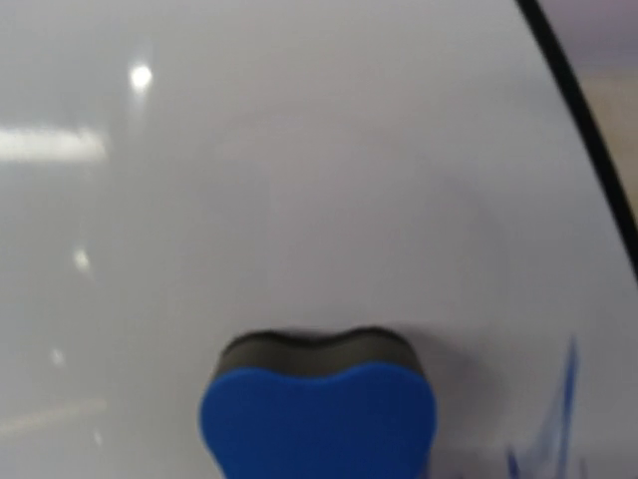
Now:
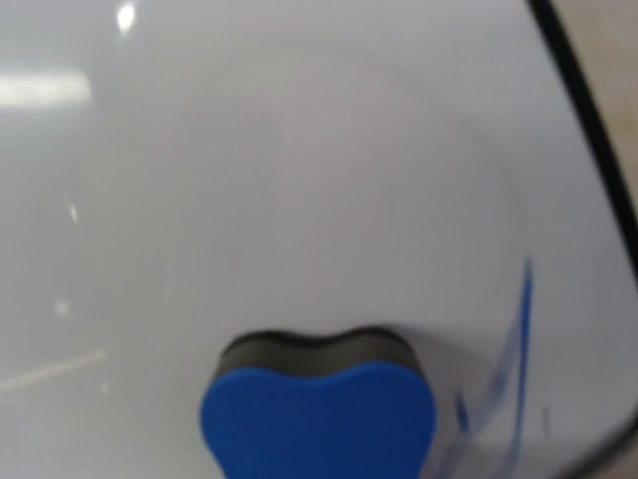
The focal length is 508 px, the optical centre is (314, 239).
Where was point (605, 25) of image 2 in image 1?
[612, 101]
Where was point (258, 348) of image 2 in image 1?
on the gripper
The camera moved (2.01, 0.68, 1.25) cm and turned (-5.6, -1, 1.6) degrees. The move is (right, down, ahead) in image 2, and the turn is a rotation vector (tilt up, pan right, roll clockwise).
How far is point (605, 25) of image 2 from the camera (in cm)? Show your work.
Match in image 1: (612, 101)
Lens distortion: too large to triangulate
Estimated depth ~ 28.0 cm
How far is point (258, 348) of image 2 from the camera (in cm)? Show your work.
Match in image 1: it moves with the camera, so can't triangulate
Estimated depth ~ 9.0 cm
